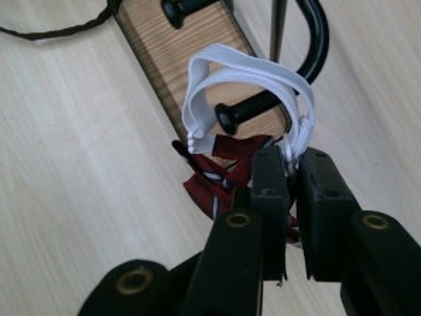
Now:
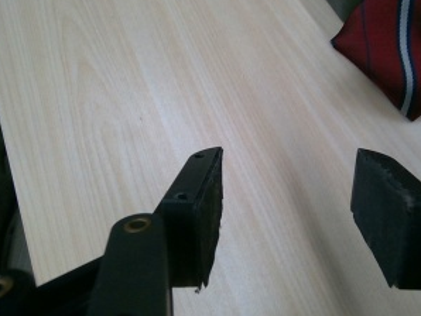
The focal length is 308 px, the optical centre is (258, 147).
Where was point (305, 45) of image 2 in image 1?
[176, 176]
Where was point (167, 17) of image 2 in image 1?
[82, 147]
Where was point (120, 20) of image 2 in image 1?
[45, 145]
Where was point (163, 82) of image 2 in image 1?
[81, 196]
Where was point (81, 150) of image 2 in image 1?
[24, 242]
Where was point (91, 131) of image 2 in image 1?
[30, 229]
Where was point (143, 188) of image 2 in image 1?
[72, 266]
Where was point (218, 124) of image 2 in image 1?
[120, 226]
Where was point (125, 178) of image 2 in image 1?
[59, 260]
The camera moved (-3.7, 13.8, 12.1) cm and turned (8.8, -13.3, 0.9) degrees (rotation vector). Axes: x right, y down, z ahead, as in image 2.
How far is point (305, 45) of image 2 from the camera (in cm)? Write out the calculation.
Match in image 1: (176, 176)
Lens distortion: small
Corrected for the turn = (176, 176) rotated by (-8.8, 13.3, -0.9) degrees = (249, 224)
Disparity in y = 224 - 45 = 179 px
Pixels from centre = 224 - 147 = 77 px
Depth = (focal length * move down - pixels from centre * move ahead) / disparity = (308 * 13.8 - 77 * 12.1) / 179 = (4250.4 - 931.7) / 179 = 3318.7 / 179 = 18.5 cm
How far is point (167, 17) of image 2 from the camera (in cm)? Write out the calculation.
Match in image 1: (82, 147)
Lens distortion: small
Corrected for the turn = (82, 147) rotated by (-8.8, 13.3, -0.9) degrees = (166, 195)
Disparity in y = 195 - 17 = 178 px
Pixels from centre = 195 - 147 = 48 px
Depth = (focal length * move down - pixels from centre * move ahead) / disparity = (308 * 13.8 - 48 * 12.1) / 178 = (4250.4 - 580.8) / 178 = 3669.6 / 178 = 20.6 cm
